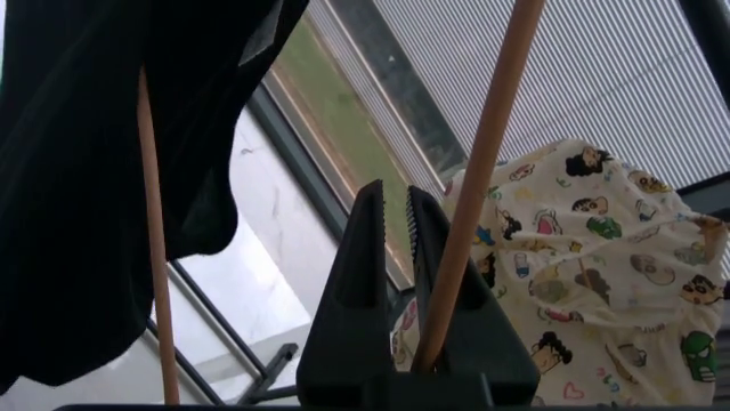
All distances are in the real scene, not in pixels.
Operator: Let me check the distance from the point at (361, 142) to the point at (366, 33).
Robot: 35.5 centimeters
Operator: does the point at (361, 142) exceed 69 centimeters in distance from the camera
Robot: yes
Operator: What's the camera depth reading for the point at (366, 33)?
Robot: 117.6 centimeters
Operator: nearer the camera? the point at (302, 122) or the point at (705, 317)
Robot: the point at (705, 317)
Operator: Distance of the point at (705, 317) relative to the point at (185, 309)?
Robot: 98.3 centimeters
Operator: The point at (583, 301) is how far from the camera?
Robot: 48.3 centimeters
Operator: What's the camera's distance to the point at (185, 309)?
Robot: 91.8 centimeters
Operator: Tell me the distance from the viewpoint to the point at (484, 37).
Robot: 104.3 centimeters
